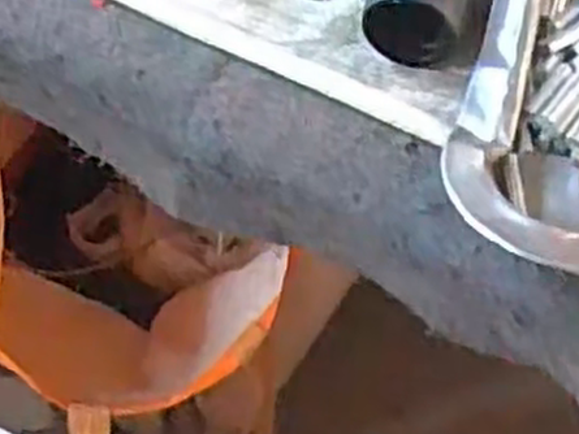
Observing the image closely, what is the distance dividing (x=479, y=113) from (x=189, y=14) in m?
0.12

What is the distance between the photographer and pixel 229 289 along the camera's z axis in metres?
0.67

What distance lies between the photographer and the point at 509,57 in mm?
317

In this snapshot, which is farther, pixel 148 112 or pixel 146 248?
pixel 146 248

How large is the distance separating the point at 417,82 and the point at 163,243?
43.3cm

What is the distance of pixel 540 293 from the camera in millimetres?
296

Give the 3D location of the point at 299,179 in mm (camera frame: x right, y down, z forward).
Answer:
(3, -12, 326)

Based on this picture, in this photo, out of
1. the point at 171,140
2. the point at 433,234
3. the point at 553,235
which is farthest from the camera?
the point at 171,140

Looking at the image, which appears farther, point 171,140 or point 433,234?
point 171,140

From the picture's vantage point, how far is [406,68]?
34.1 cm

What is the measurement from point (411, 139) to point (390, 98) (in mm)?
19

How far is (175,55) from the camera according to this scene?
0.35 meters

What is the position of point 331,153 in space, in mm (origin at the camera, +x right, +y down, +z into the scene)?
(14, -21, 323)

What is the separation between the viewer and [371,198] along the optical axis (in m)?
0.31

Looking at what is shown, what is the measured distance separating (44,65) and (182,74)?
5.6 cm

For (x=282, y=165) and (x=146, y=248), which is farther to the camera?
(x=146, y=248)

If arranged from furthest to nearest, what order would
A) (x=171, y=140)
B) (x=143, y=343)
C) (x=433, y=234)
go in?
1. (x=143, y=343)
2. (x=171, y=140)
3. (x=433, y=234)

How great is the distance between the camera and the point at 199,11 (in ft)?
1.18

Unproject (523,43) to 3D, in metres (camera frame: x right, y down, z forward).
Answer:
(0.077, -0.057, 0.320)

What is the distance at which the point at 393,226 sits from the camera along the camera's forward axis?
31.3cm

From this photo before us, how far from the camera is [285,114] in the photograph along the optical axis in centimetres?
33.4

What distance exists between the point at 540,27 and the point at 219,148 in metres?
0.12

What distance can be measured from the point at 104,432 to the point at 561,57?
376mm
